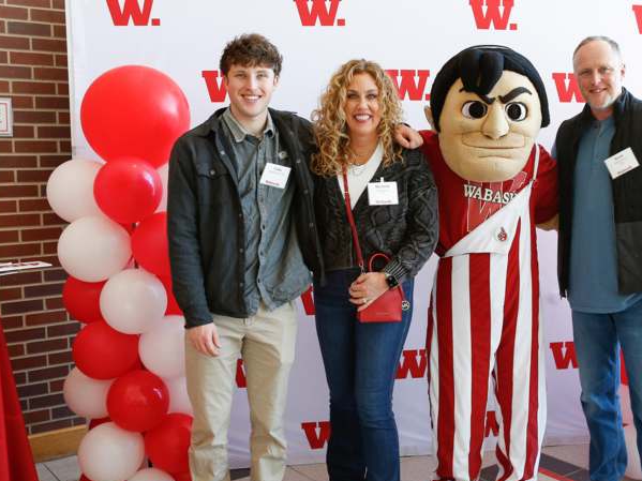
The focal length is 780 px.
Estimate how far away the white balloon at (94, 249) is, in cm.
265.4
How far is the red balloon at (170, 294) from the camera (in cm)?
283.8
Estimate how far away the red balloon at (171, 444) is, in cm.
277.5
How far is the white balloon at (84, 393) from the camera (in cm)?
283.0
